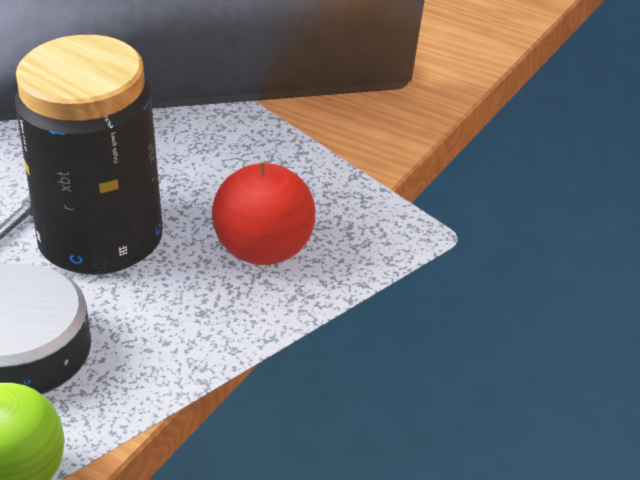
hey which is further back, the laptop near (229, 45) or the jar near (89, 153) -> laptop
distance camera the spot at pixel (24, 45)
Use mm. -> 980
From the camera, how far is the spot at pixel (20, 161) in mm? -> 1008
